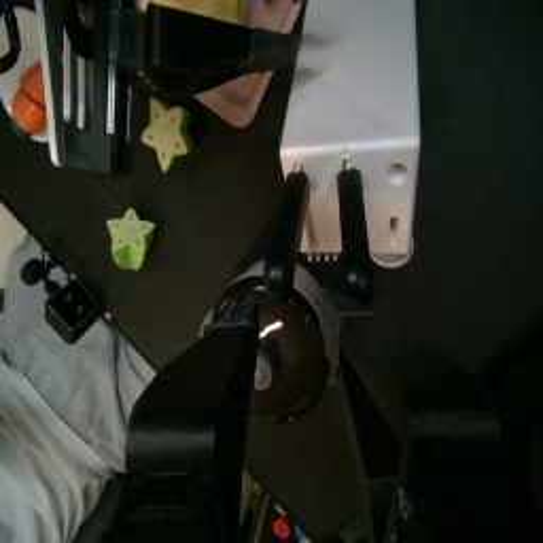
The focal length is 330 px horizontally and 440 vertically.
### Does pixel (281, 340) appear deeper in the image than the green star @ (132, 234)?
No.

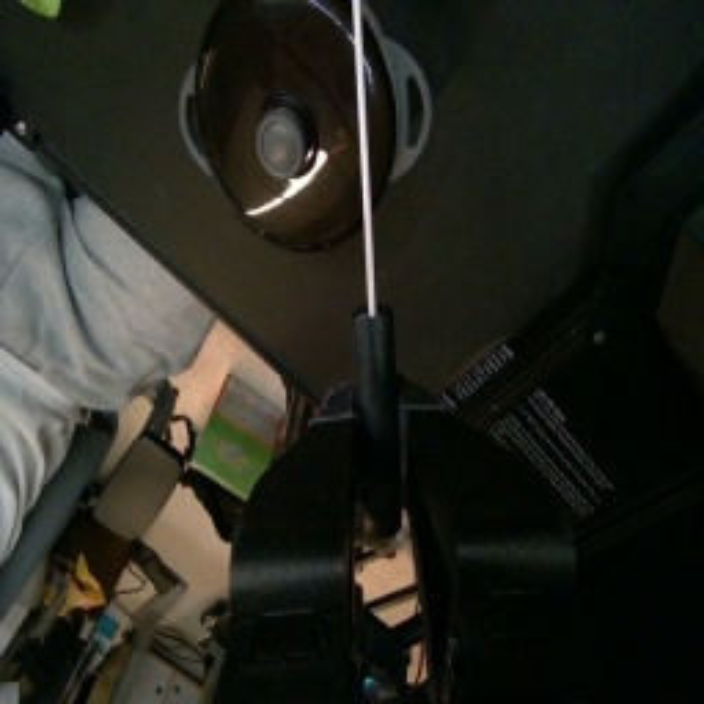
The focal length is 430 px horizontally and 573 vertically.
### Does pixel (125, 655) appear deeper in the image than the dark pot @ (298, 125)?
Yes.

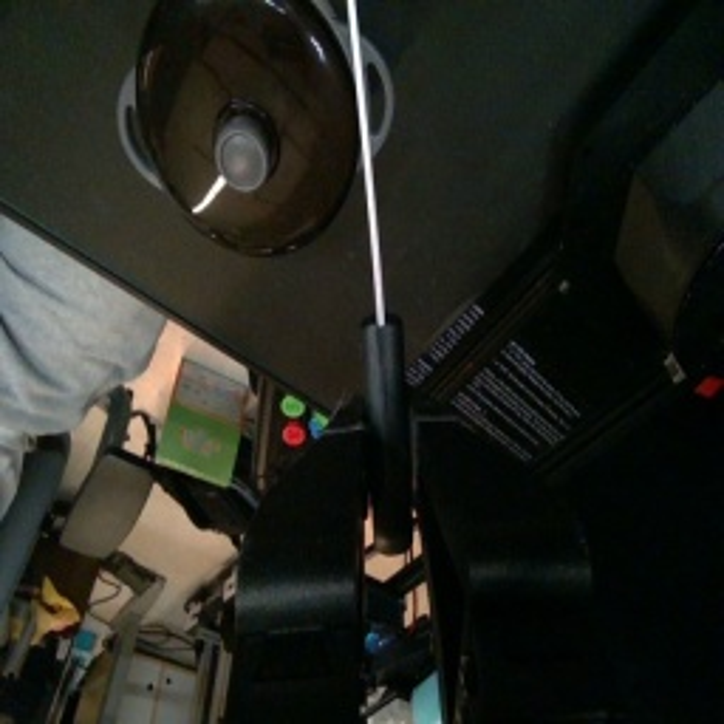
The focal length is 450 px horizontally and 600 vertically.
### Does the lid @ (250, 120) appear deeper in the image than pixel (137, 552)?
No.

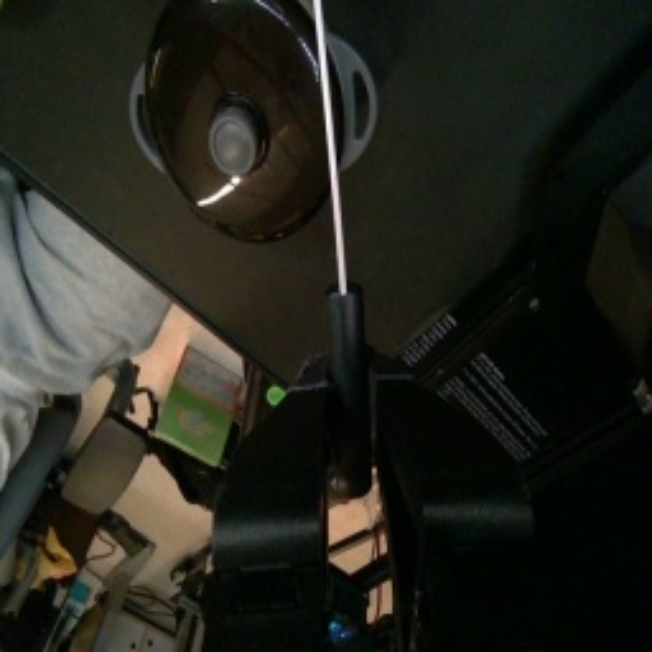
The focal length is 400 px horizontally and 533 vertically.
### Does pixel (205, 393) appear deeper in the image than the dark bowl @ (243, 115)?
Yes.

